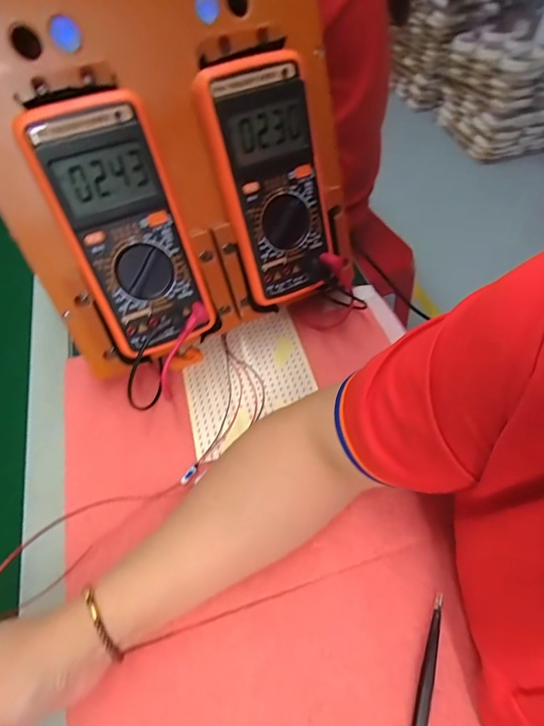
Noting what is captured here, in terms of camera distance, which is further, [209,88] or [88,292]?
[88,292]

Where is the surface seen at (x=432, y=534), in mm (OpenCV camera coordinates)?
(124, 132, 301)

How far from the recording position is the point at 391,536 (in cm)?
30.4

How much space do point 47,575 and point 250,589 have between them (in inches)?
6.10

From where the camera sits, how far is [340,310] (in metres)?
0.43

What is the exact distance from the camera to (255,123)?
0.954 ft

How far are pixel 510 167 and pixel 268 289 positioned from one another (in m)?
2.07

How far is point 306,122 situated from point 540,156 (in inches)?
78.39

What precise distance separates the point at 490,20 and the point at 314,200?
7.755 ft

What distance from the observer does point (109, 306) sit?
306mm

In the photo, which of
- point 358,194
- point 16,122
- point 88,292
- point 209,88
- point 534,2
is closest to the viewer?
point 16,122

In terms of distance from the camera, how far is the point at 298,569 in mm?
295

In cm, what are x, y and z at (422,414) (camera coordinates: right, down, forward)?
(8.2, 2.8, 21.0)

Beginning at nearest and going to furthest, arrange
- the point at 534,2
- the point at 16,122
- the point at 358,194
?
the point at 16,122 < the point at 358,194 < the point at 534,2

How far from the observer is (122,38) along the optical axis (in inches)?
16.07

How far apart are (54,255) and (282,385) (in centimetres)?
22.3

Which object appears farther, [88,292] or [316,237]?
[316,237]

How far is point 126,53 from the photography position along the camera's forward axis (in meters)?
0.42

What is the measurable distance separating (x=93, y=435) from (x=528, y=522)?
0.33 metres

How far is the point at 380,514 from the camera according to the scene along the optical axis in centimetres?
31.2

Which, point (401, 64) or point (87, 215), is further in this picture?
point (401, 64)

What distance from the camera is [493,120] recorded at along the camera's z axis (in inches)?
66.58

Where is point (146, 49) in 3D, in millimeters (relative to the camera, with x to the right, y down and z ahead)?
(-135, -337, 413)
